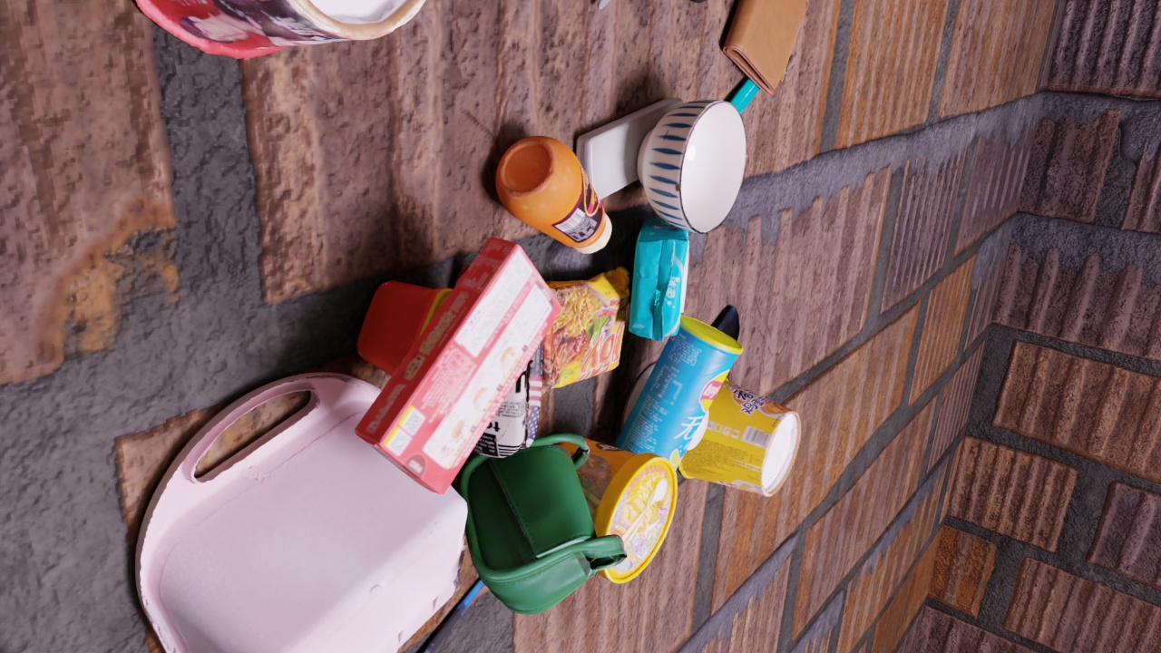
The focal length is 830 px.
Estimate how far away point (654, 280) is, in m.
0.754
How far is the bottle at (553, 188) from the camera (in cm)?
67.6
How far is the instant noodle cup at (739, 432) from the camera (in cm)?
102.8
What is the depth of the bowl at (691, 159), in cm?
74.9
